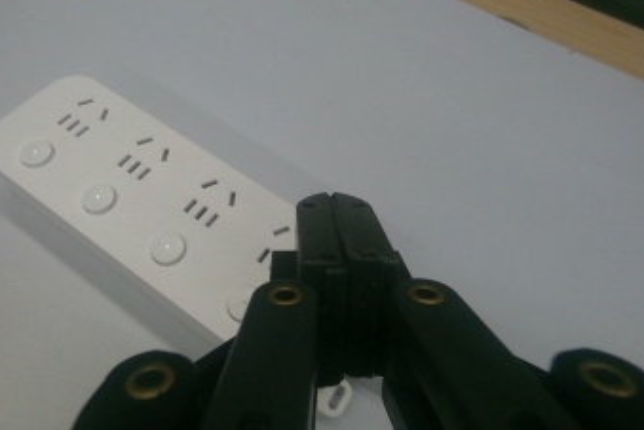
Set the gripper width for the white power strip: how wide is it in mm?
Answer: The real-world width of the white power strip is close to 66mm.
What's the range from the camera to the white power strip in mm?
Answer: The white power strip is at a depth of 194mm.
